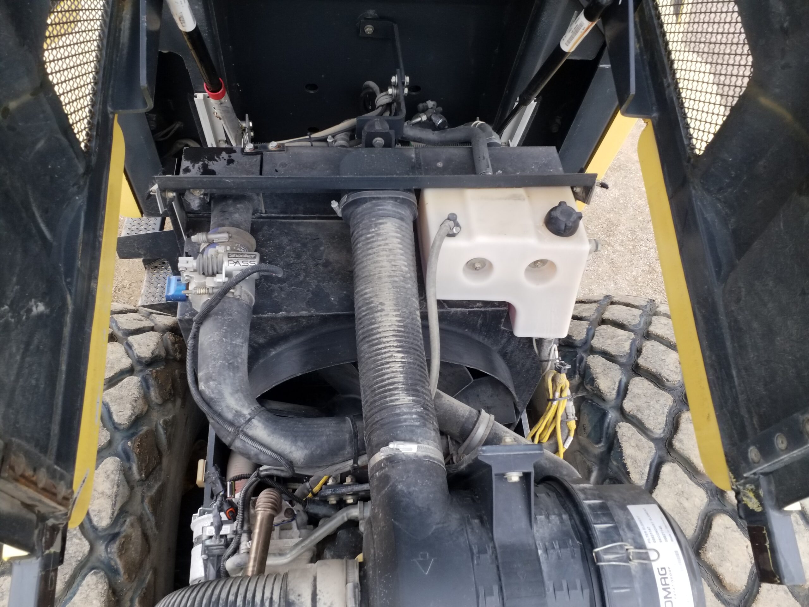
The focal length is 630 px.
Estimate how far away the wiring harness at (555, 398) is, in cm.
138.0
